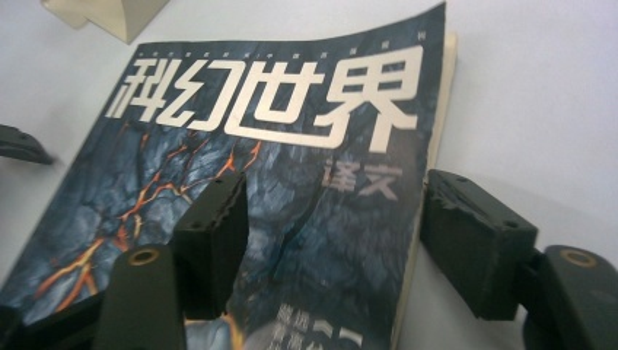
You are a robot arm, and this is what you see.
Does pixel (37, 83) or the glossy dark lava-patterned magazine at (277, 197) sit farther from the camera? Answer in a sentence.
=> Pixel (37, 83), it's more distant.
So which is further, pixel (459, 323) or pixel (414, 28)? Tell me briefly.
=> Probably pixel (414, 28).
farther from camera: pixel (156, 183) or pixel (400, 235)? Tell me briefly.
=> Pixel (156, 183), I'd say.
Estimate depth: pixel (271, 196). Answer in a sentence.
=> Pixel (271, 196) sits about 12.2 cm away.
